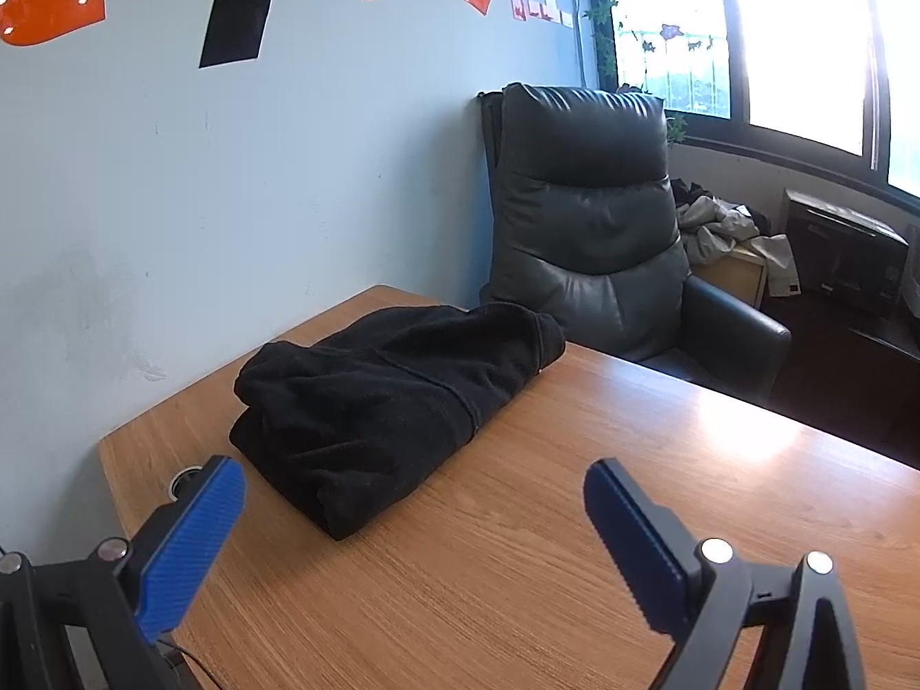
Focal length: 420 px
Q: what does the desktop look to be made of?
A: wood or wood laminate
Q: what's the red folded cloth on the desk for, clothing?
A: it's black, looks like clothing
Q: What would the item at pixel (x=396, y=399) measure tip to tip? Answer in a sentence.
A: From one end to the other, the item at pixel (x=396, y=399) is roughly 13.6 in.
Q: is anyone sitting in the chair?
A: No, the chair is empty.
